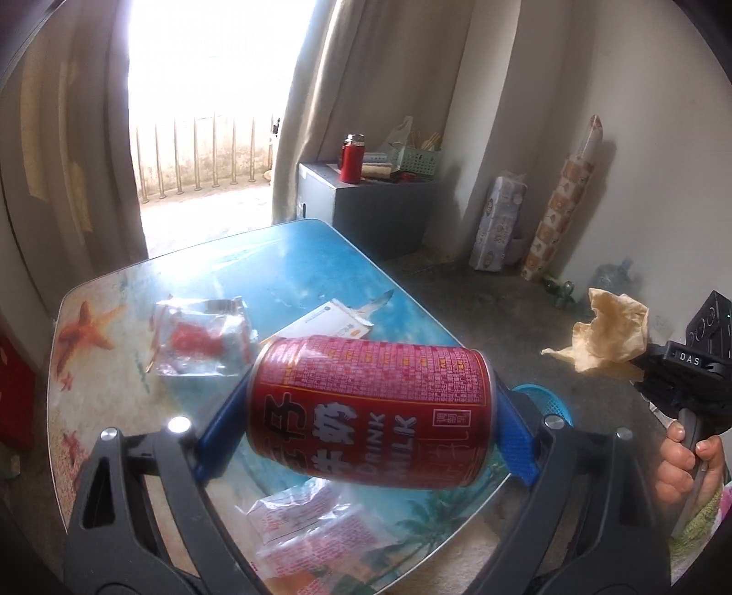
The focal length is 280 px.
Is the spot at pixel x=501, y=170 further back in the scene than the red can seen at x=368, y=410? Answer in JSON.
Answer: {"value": true}
